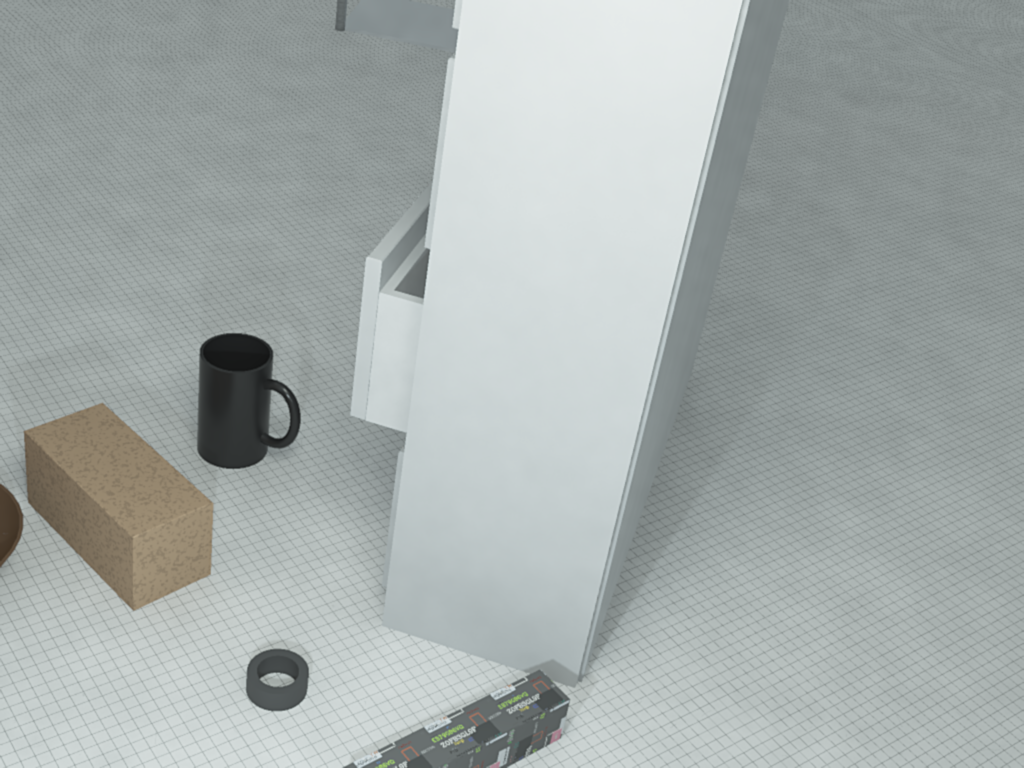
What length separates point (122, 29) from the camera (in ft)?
6.88

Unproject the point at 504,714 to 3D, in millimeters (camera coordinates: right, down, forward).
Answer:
(-6, 243, 1039)

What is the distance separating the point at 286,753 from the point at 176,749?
0.259ft

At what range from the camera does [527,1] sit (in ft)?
2.79

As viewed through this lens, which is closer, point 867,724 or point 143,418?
point 867,724

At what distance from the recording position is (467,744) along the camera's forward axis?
101.0 centimetres

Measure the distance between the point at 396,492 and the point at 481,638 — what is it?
13.7 centimetres

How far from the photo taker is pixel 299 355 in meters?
1.46

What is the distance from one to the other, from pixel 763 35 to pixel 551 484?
1.222 feet

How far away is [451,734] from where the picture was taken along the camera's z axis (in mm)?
1016

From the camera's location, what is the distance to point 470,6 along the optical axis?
86.4 centimetres

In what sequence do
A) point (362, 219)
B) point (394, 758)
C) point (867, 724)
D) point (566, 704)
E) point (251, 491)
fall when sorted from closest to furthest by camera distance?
point (394, 758), point (566, 704), point (867, 724), point (251, 491), point (362, 219)

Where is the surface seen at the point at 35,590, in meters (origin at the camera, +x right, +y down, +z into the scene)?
(-0.382, 0.166, 1.134)

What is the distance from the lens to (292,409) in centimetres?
126.0

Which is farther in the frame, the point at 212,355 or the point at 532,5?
the point at 212,355

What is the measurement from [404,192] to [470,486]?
815mm

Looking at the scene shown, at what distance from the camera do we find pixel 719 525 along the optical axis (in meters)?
1.33

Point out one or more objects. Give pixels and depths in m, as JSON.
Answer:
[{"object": "box", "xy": [119, 504], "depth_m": 1.115}, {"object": "mug", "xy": [239, 401], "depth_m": 1.254}]
